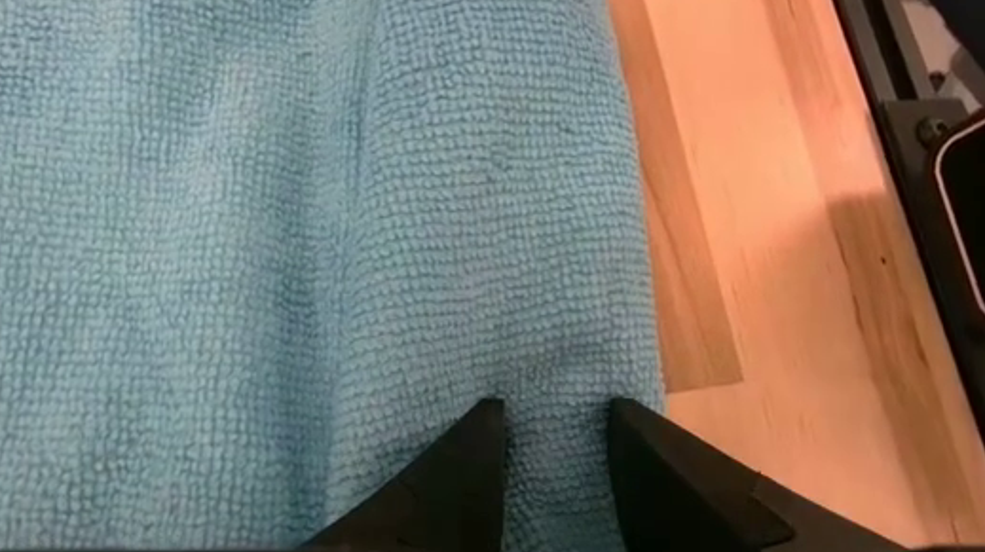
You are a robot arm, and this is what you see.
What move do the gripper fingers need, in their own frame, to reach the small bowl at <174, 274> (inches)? Small bowl not found.
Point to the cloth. <557, 429>
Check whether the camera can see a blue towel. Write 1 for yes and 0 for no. 1
